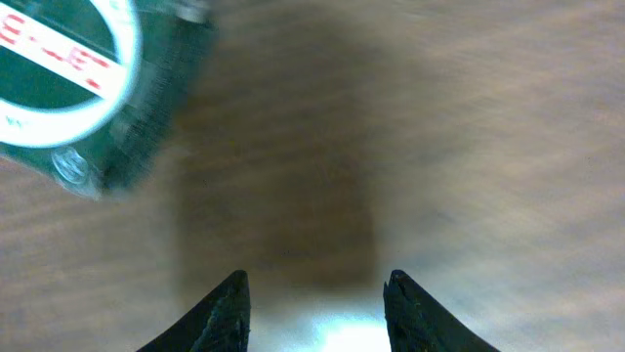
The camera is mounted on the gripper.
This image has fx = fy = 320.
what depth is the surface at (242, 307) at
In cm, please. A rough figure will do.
9 cm
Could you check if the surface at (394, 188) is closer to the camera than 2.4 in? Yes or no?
no
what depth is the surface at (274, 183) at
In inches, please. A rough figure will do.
4 in
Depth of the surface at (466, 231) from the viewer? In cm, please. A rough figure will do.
11 cm
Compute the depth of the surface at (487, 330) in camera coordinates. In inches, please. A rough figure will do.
4 in
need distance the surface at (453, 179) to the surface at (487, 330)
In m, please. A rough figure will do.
0.06 m
